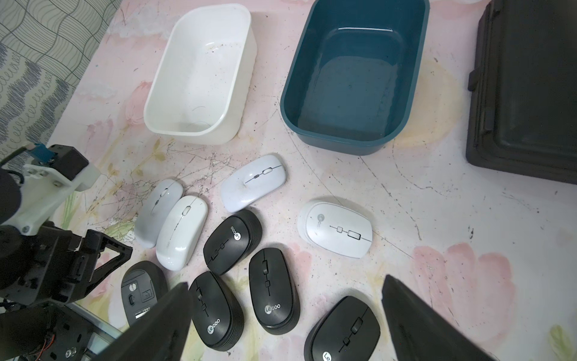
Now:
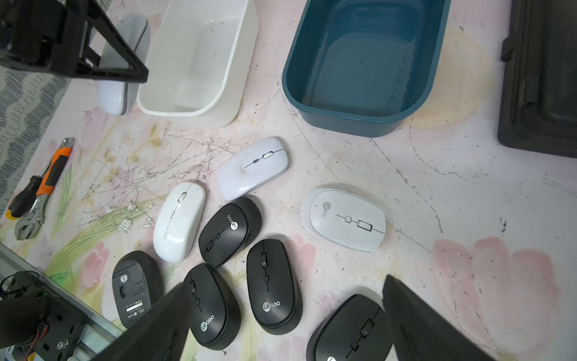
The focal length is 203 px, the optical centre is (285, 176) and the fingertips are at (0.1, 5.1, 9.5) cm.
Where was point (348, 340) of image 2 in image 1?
[341, 336]
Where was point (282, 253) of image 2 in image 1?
[281, 260]
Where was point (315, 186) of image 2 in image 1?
[310, 199]
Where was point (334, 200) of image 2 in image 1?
[327, 212]
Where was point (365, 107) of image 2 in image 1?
[354, 128]
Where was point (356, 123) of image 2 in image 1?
[346, 145]
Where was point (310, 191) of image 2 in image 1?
[306, 203]
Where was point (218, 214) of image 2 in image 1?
[222, 225]
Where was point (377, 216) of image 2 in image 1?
[365, 226]
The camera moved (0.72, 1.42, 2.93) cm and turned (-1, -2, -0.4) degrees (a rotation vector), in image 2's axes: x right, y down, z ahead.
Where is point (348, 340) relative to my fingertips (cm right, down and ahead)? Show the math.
Same point in image 1: (341, 336)
Lens distortion: small
Corrected for the turn = (341, 336) rotated by (1, 2, 0.4) degrees = (347, 332)
Disparity in y = 332 - 340 = -8 px, too small to triangulate
Depth by eye ≈ 20.5 cm
Right of the camera ≈ 6.4 cm
Down from the camera ≈ 15.4 cm
From the fingertips = (right, down, depth) - fingertips = (6.4, 15.4, 20.5) - (0.1, 5.1, 9.5) = (6.3, 10.3, 11.0) cm
Between the fingers? no
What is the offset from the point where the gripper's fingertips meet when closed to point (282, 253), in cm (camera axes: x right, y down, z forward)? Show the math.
Same point in image 1: (281, 260)
Lens distortion: small
Corrected for the turn = (281, 260) rotated by (1, 2, 0.4) degrees = (288, 256)
Disparity in x = 288 - 282 = 6 px, too small to triangulate
Depth by eye ≈ 24.8 cm
Right of the camera ≈ -0.4 cm
Down from the camera ≈ 8.7 cm
From the fingertips = (right, down, depth) - fingertips = (-0.4, 8.7, 24.8) - (0.1, 5.1, 9.5) = (-0.5, 3.6, 15.3) cm
Between the fingers? no
